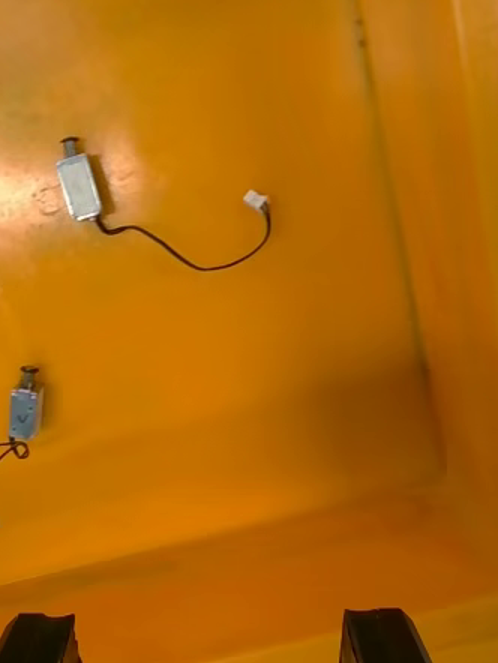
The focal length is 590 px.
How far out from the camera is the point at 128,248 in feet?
0.719

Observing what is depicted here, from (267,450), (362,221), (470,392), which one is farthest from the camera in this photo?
(267,450)

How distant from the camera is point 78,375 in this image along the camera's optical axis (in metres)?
0.231

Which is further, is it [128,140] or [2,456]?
[2,456]

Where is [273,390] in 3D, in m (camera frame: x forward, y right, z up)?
(0.237, 0.010, -0.024)

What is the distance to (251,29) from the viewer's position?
20.3 centimetres

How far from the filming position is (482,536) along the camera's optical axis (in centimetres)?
21.4

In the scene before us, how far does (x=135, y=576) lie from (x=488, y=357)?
0.549 ft

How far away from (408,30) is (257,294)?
0.099 metres

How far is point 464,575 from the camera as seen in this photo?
202 millimetres

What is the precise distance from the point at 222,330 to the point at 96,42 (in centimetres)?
11.0

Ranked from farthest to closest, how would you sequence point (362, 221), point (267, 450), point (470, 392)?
1. point (267, 450)
2. point (362, 221)
3. point (470, 392)

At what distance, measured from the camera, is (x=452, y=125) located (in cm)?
16.1

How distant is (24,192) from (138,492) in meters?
0.129

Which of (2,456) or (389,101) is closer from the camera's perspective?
(389,101)

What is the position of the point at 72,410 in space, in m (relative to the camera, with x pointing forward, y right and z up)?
(0.235, -0.072, -0.032)

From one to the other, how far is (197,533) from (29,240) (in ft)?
0.460

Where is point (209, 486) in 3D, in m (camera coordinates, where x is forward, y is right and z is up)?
(0.247, -0.017, -0.066)

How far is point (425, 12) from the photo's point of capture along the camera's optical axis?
15.9cm

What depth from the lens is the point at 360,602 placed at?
20.1 centimetres

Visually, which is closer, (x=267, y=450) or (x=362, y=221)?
(x=362, y=221)

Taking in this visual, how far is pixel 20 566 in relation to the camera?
0.253 meters
